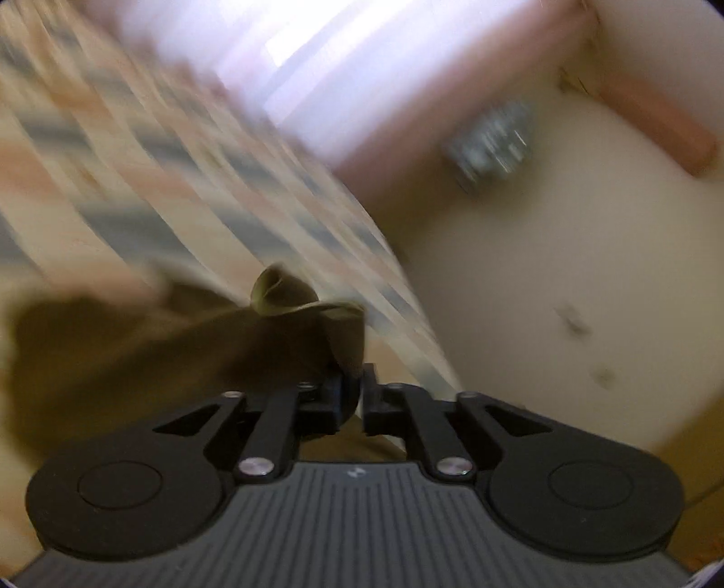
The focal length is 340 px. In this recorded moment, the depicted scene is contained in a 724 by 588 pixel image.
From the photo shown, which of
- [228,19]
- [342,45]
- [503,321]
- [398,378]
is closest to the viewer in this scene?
[398,378]

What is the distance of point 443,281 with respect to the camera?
2192 mm

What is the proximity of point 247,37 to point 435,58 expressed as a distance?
39.65 inches

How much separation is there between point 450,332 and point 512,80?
5.568 feet

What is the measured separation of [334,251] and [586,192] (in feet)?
5.552

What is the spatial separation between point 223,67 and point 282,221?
1.121 meters

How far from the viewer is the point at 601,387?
55.61 inches

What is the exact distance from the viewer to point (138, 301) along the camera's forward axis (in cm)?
37.6

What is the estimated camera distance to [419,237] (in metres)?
2.404

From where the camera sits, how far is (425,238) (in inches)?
93.10

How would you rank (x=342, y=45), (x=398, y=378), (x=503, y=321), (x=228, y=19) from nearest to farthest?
(x=398, y=378) < (x=228, y=19) < (x=342, y=45) < (x=503, y=321)

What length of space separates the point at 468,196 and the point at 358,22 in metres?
1.386

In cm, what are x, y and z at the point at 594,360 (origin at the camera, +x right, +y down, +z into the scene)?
(123.7, 33.7, 147.8)

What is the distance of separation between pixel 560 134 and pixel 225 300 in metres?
2.350

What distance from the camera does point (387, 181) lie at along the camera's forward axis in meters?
2.166

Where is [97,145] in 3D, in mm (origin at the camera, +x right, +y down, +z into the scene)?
(-479, -275, 437)

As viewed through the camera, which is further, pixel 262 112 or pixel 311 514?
pixel 262 112

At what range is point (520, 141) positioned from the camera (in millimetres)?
1870

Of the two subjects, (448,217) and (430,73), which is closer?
(430,73)

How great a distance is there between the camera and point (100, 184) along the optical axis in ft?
1.360

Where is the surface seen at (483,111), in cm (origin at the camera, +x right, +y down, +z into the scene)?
(75.3, -114.1, 179.1)

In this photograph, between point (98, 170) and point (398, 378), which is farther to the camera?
point (398, 378)

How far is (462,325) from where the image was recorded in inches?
79.58
